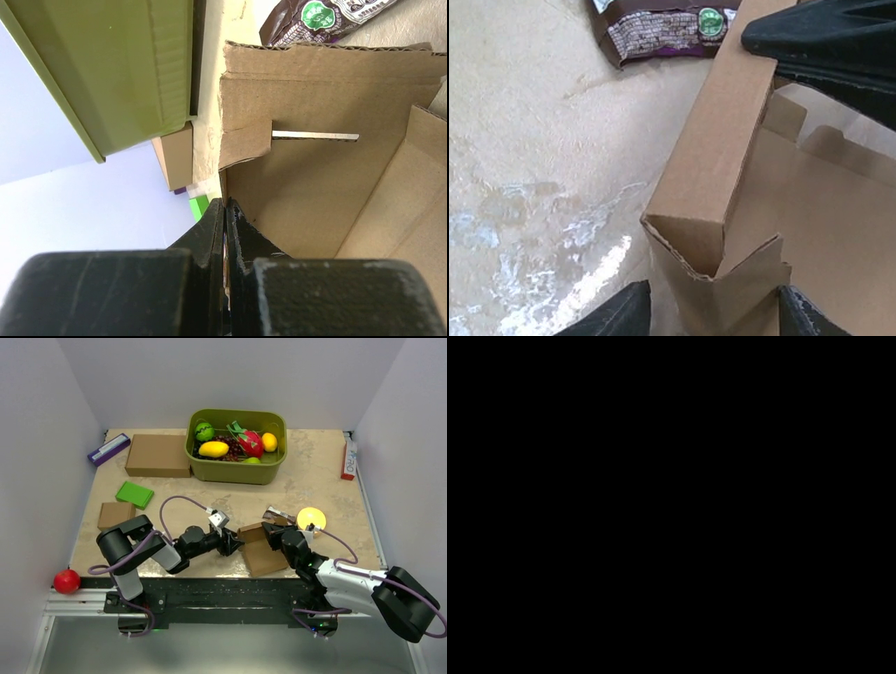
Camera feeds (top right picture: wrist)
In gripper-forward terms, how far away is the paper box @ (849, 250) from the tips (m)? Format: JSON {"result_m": 0.068}
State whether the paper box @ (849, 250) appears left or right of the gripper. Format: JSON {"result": "right"}
